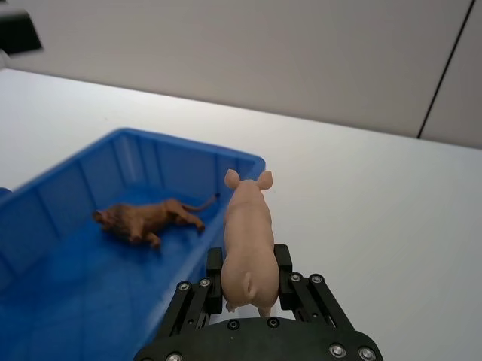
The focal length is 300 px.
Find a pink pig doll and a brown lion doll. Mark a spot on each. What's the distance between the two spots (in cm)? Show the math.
Pink pig doll: pixel (248, 241), depth ≈ 15.8 cm
Brown lion doll: pixel (147, 217), depth ≈ 28.8 cm
Gap across the image ≈ 9.5 cm
Depth gap = 28.8 - 15.8 = 13.0 cm
Straight-line distance = sqrt(gap across the image^2 + depth gap^2) = sqrt(9.5^2 + 13.0^2) = 16.1 cm
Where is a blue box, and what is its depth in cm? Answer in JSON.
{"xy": [180, 142], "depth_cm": 30.8}
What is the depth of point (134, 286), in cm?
25.5
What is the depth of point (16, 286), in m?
0.250
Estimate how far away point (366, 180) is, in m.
0.385
